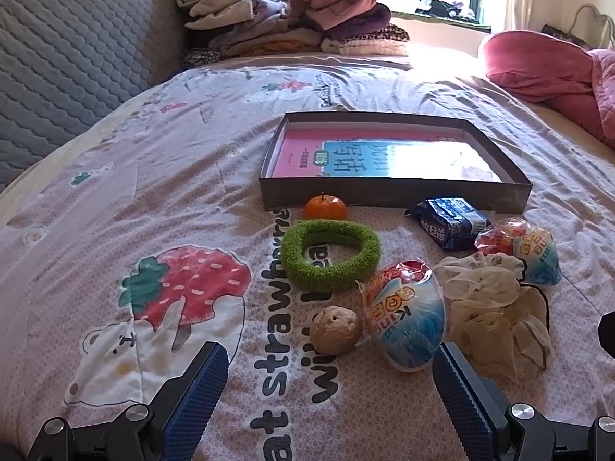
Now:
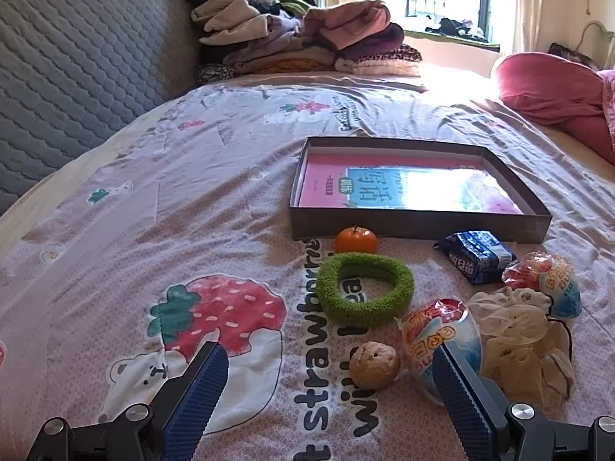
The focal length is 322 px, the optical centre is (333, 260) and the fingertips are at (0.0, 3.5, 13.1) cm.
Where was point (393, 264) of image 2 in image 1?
[359, 230]
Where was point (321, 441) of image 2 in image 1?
[278, 407]
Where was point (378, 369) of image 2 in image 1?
[336, 333]
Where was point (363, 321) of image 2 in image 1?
[325, 285]
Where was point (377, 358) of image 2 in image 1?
[336, 321]
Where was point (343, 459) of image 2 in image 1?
[300, 426]
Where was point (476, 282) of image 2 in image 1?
[447, 248]
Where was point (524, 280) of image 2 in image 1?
[497, 245]
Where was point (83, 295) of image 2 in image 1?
[62, 272]
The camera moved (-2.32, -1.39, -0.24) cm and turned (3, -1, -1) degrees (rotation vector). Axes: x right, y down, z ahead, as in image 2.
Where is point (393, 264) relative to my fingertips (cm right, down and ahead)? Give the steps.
In image 1: (359, 230)
Lens distortion: small
Without the rotation = (359, 230) rotated by (-3, 1, 1) degrees = (365, 247)
Parallax in x = 365 - 393 = -28 px
Pixels from centre = 365 - 333 = 32 px
Depth = (focal length * move right - pixels from centre * move ahead) / parallax = (322 * (-2.32) - 32 * (-0.24)) / (-28) = (-747.04 - (-7.68)) / (-28) = -739.36 / (-28) = 26.4 cm
Right of the camera = (x - centre x) * depth / focal length = (393 - 333) * 26.4 / 322 = 4.9 cm
Down from the camera = (y - centre y) * depth / focal length = (264 - 260) * 26.4 / 322 = 0.3 cm
From the fingertips = (right, down, depth) - fingertips = (4.9, 0.3, 26.4) - (0.0, 3.5, 13.1) = (4.9, -3.2, 13.3) cm
Between the fingers? no
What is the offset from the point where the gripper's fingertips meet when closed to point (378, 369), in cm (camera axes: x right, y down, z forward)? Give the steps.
In image 1: (336, 333)
Lens distortion: small
Without the rotation = (336, 333) rotated by (-3, 1, 1) degrees = (340, 351)
Parallax in x = 340 - 378 = -38 px
Pixels from centre = 340 - 333 = 7 px
Depth = (focal length * move right - pixels from centre * move ahead) / parallax = (322 * (-2.32) - 7 * (-0.24)) / (-38) = (-747.04 - (-1.68)) / (-38) = -745.36 / (-38) = 19.6 cm
Right of the camera: about 2.9 cm
Down from the camera: about 6.9 cm
From the fingertips = (right, down, depth) - fingertips = (2.9, 6.9, 19.6) - (0.0, 3.5, 13.1) = (2.9, 3.4, 6.5) cm
Between the fingers? no
